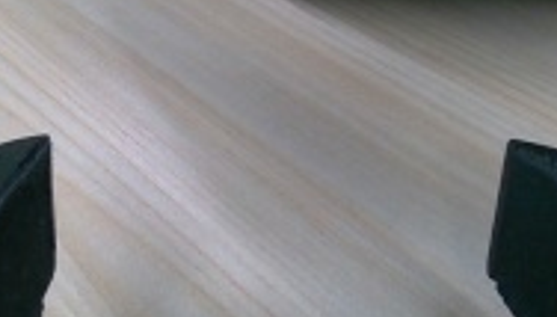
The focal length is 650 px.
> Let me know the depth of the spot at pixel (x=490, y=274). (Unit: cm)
Roughly 12.0 cm from the viewpoint.
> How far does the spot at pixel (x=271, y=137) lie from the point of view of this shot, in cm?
14.1 cm from the camera.
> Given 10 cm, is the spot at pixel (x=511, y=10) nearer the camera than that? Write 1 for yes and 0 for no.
0
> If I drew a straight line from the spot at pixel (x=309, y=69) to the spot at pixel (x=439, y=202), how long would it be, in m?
Just about 0.043 m.
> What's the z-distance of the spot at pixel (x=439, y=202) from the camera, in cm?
About 13.0 cm.
